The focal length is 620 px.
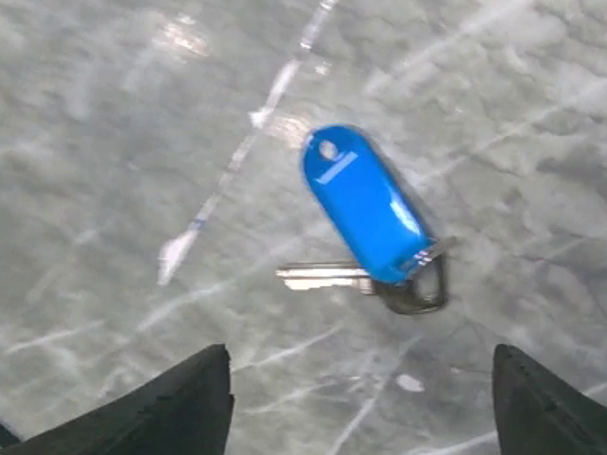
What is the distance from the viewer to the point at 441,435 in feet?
0.610

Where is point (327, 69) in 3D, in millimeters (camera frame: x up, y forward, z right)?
(44, 177, 7)

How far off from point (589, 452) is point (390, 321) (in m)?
0.108

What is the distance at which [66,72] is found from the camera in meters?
0.210

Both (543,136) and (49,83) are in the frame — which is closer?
(543,136)

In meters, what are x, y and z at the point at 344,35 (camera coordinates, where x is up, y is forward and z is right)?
(0.052, 0.173, 0.012)

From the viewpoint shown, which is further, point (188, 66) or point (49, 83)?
point (49, 83)

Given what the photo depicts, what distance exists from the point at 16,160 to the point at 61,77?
0.036 meters

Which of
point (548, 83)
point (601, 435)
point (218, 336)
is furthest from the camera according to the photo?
point (218, 336)

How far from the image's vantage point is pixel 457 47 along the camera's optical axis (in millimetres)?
162

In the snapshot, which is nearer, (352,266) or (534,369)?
(534,369)

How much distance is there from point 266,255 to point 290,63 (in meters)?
0.058

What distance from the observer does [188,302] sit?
21.1cm

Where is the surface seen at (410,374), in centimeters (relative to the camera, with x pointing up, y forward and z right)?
(-4.6, 18.6, 3.3)

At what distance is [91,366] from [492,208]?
0.157 m

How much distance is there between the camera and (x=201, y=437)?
0.408 ft

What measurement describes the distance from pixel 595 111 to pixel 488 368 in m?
0.078

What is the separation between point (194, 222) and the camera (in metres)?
0.204

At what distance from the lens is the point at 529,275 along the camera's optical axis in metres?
0.166

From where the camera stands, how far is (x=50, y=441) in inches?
3.61

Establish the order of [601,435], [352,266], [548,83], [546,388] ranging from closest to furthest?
[601,435] < [546,388] < [548,83] < [352,266]

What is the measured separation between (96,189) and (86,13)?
5.5 cm

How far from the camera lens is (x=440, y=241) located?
0.172 metres
